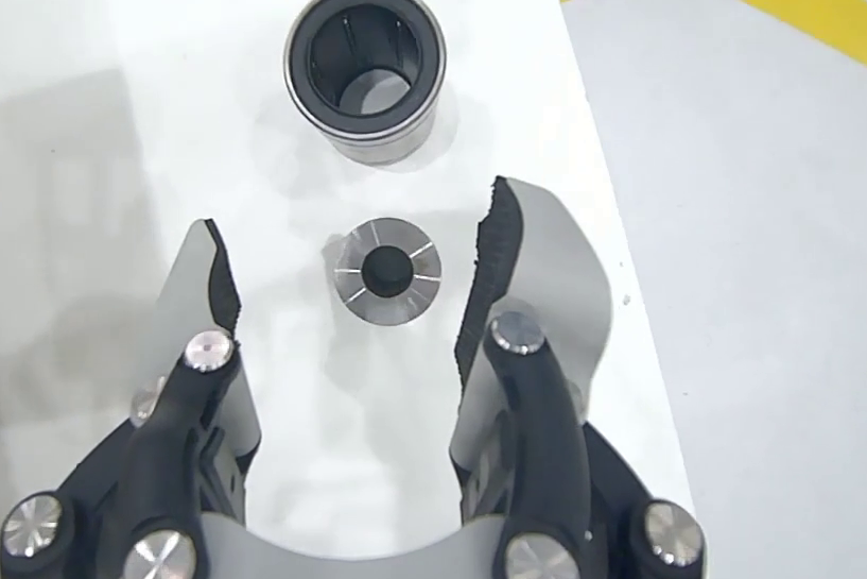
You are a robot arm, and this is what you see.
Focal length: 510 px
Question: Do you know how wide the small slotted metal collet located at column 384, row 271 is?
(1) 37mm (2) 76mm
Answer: 1

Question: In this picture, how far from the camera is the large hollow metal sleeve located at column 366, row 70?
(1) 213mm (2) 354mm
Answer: 1

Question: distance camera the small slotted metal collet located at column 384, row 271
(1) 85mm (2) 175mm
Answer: 2

